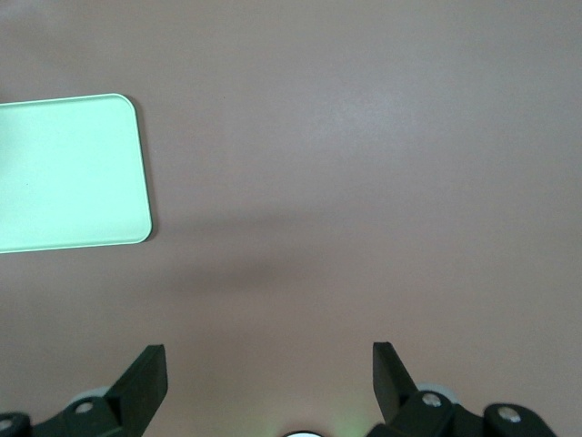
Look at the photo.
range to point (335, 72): 0.59 meters
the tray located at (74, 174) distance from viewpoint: 0.63 meters
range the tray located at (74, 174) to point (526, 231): 0.82 meters
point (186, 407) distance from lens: 0.71 meters
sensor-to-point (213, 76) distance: 0.60 meters
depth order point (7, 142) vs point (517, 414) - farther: Point (7, 142)
